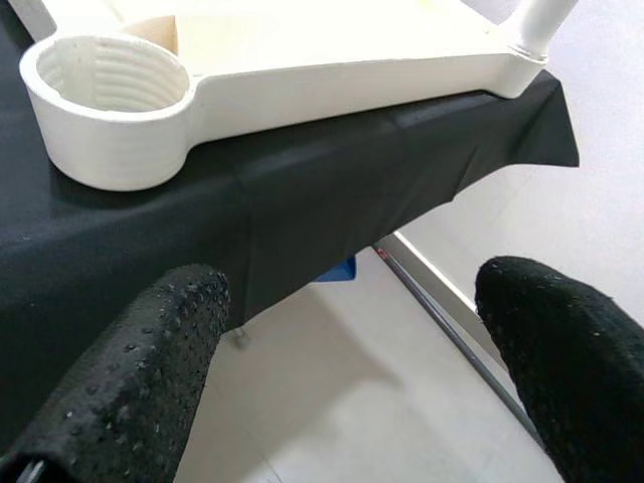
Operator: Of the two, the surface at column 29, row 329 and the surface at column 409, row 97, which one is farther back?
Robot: The surface at column 409, row 97
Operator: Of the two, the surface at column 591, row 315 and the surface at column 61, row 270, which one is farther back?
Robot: The surface at column 61, row 270
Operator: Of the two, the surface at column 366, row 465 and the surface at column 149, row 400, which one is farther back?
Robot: The surface at column 366, row 465
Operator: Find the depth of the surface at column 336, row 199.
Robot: About 10.5 in
